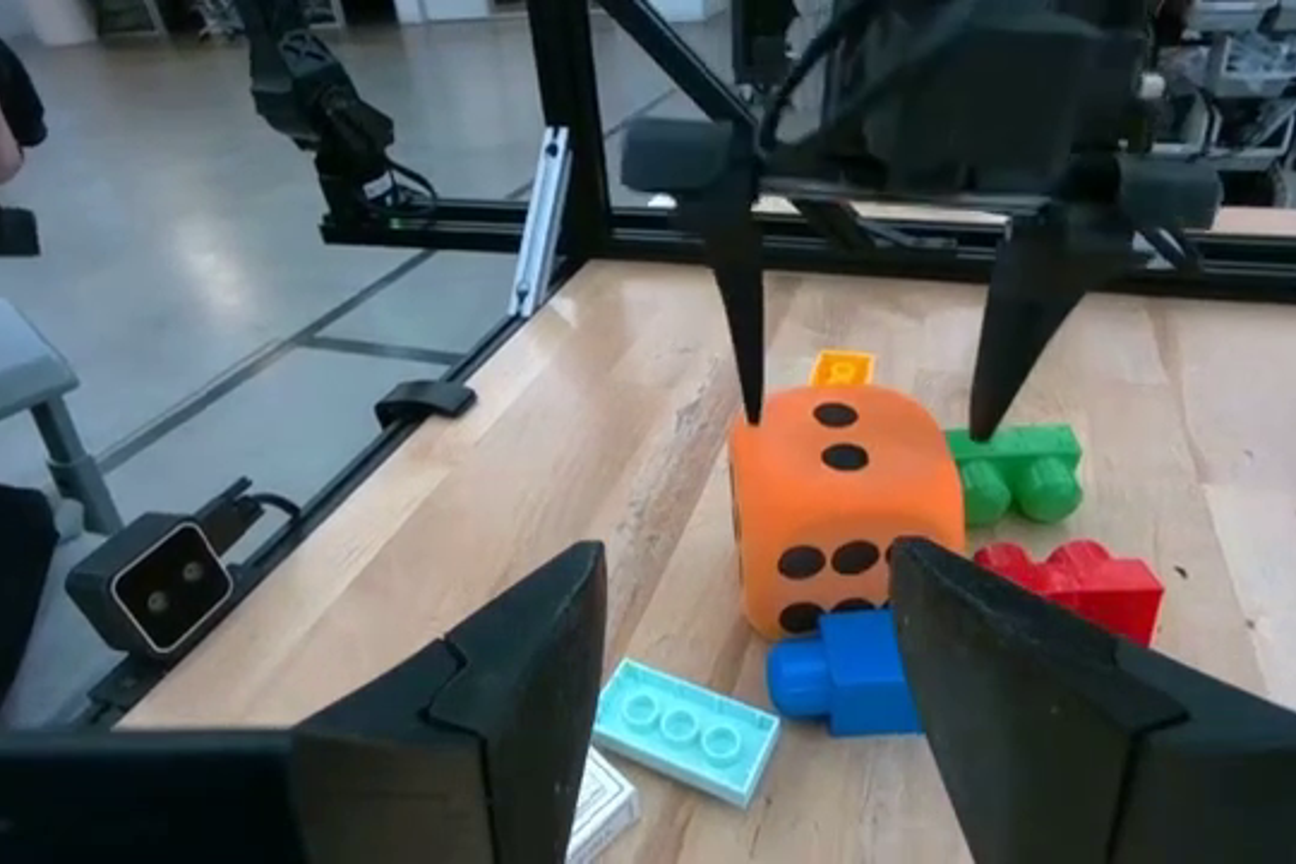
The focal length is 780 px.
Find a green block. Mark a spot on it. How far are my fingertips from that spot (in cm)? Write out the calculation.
Where the fingertips would meet: pixel (746, 567), depth ~ 10.9 cm
Green block: pixel (1016, 466), depth ~ 35.2 cm
Forward = object depth - fingertip depth = 35.2 - 10.9 = 24.3 cm
Right of the fingertips ~ 14.7 cm
Down from the fingertips ~ -0.4 cm
Total distance = sqrt(forward**2 + right**2 + down**2) = sqrt(24.3**2 + 14.7**2 + (-0.4)**2) = 28.4 cm
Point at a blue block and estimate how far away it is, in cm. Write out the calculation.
Pixel: (670, 723)
Edge pixels: (665, 772), (700, 690)
Size in pixels = sqrt((700 - 665)**2 + (772 - 690)**2) = 89 px
Real size ~ 3.3 cm
Depth = focal length * real size / size in pixels = 780 * 3.3 / 89 = 28.9 cm
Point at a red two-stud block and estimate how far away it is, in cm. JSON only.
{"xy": [1107, 586], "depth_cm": 28.3}
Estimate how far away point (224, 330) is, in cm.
250.6
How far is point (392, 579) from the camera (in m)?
0.363
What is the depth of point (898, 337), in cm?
51.4
